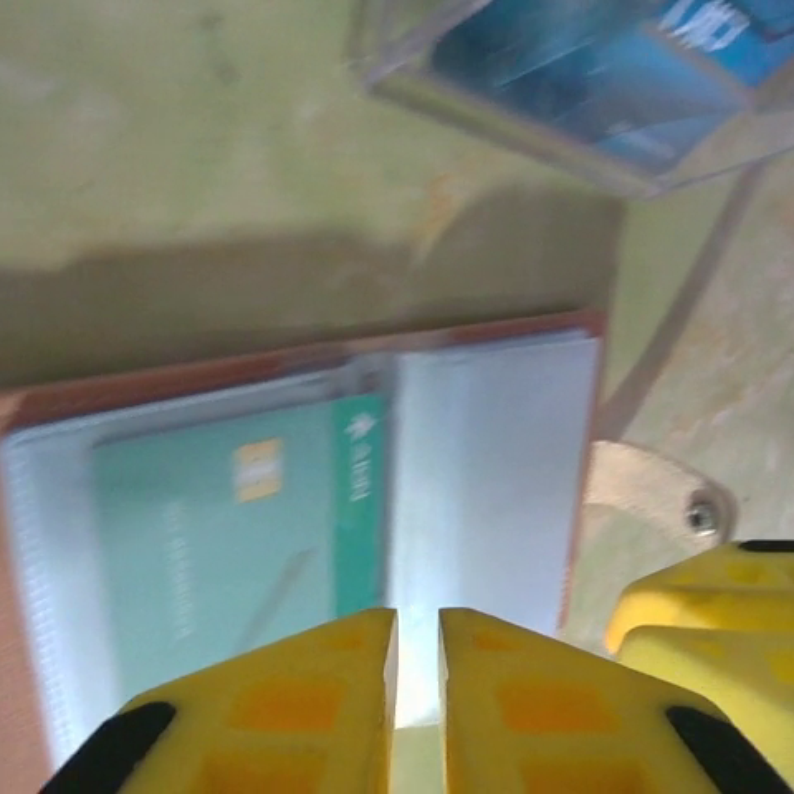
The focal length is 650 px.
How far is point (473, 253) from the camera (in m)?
0.149
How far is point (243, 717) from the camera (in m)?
0.067
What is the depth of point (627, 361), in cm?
20.4
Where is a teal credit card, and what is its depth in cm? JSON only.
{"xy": [239, 525], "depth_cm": 11.6}
